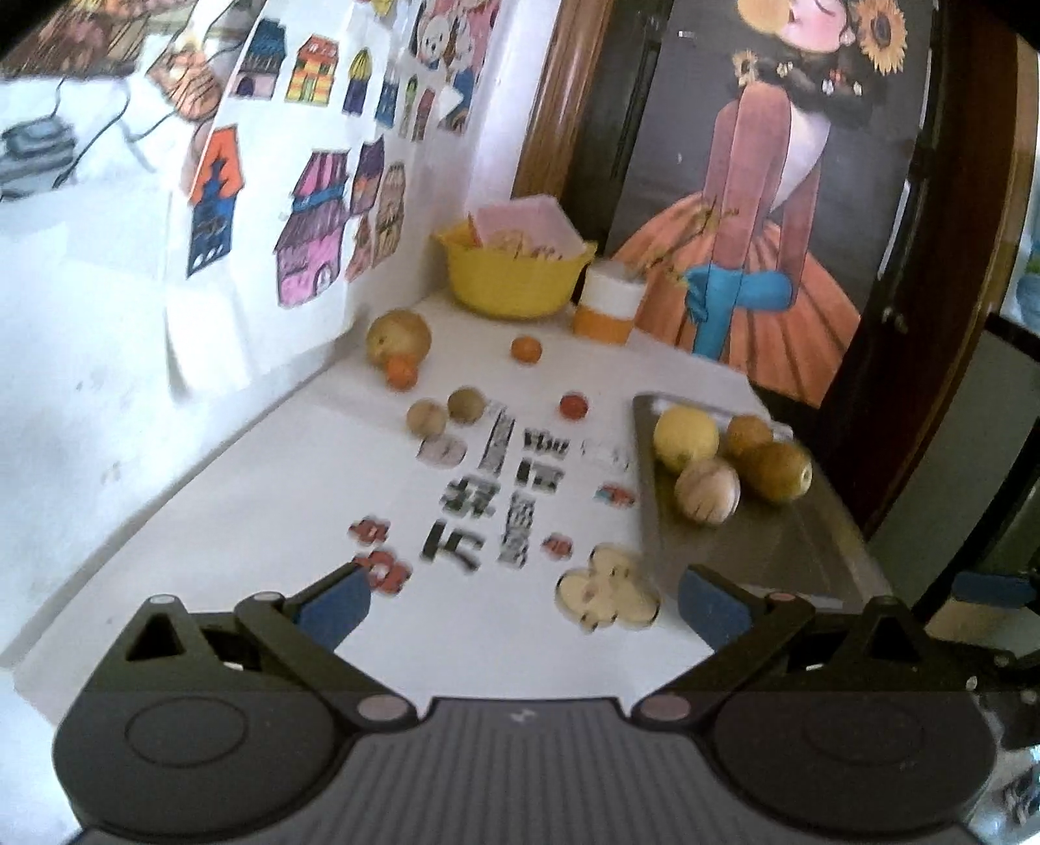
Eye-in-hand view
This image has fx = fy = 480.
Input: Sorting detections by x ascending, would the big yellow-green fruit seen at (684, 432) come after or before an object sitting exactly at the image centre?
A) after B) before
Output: A
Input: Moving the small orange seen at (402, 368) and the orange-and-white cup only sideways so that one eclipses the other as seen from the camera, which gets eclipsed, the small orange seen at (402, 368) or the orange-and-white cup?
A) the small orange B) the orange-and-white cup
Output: B
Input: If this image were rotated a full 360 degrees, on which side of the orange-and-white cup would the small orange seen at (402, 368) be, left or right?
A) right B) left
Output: B
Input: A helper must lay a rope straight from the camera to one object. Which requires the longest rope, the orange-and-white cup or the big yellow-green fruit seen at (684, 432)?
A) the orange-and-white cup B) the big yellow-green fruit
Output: A
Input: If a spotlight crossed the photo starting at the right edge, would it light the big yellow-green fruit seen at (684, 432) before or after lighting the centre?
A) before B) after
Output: A
